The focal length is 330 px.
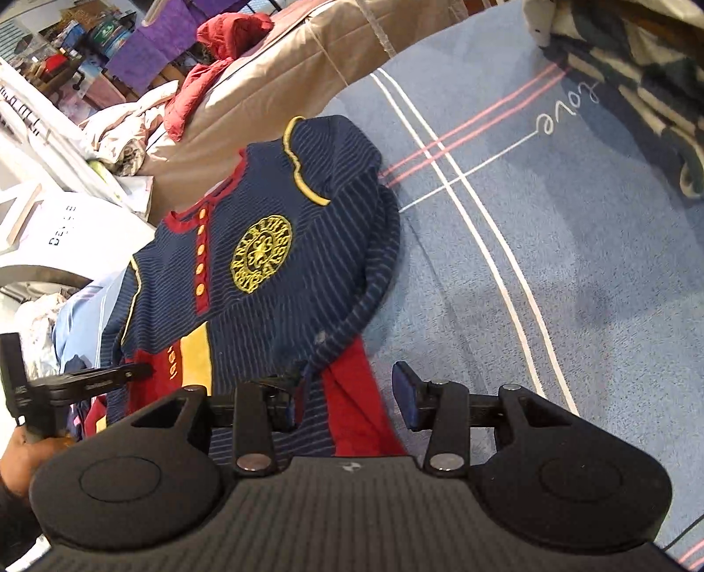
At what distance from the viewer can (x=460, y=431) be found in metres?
0.07

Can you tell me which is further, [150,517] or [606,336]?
[606,336]

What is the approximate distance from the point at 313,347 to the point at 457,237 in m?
0.12

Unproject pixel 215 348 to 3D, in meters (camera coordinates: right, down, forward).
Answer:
(-0.130, 0.058, 0.278)

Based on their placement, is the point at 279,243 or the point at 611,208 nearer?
the point at 611,208

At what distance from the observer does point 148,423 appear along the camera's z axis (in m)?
0.07

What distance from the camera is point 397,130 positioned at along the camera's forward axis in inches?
10.60

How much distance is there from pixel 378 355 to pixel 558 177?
0.557 ft

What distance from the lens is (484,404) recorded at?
0.277ft

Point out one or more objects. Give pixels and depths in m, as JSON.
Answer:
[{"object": "red garment", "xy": [220, 66], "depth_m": 0.809}, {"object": "red cuff", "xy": [357, 405], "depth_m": 0.186}]

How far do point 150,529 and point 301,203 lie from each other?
27.4 cm

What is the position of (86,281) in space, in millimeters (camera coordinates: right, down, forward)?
(-795, -11, 712)

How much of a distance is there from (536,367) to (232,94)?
1.04m

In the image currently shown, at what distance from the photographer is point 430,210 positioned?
0.22 metres

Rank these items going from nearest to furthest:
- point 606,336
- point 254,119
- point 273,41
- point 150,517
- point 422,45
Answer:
point 150,517, point 606,336, point 422,45, point 273,41, point 254,119

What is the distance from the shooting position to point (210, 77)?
0.81 meters

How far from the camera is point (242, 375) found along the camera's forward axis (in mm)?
249

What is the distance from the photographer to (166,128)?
87.7 cm
